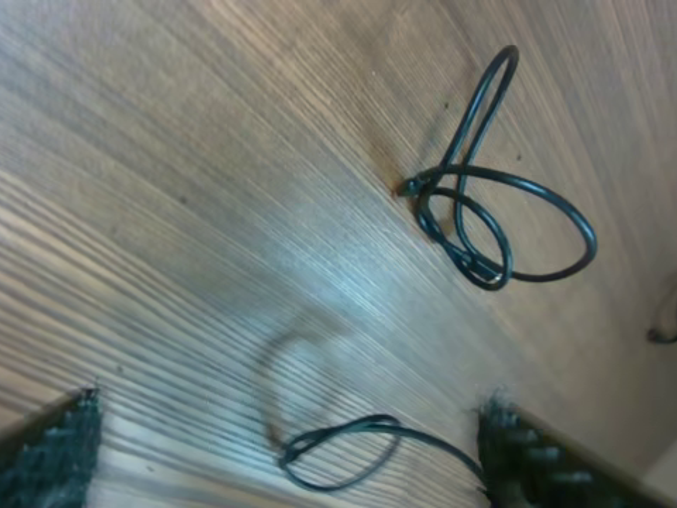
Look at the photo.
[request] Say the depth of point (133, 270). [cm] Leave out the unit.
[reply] 24.9
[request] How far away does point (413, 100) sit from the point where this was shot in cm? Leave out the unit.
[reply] 29.7
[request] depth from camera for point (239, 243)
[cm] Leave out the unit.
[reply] 27.5
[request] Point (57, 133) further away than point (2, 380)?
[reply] No.
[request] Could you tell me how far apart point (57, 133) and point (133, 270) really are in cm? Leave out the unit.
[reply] 8.2
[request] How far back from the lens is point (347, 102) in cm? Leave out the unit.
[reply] 27.4
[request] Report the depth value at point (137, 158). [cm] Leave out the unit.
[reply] 22.7
